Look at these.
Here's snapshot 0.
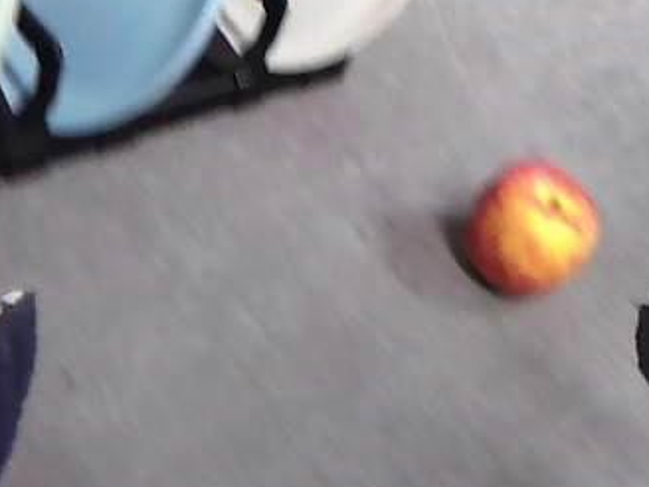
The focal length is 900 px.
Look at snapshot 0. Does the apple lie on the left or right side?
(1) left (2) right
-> (2)
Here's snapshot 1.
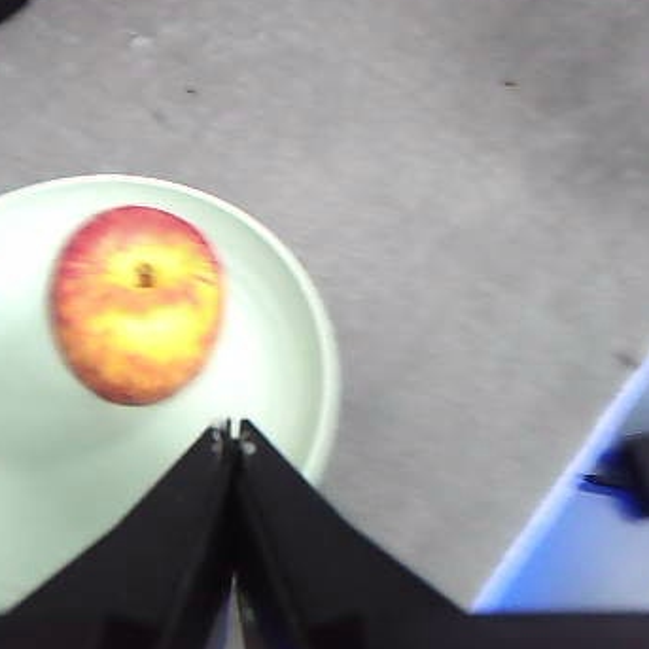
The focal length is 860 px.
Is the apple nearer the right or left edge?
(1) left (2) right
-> (1)
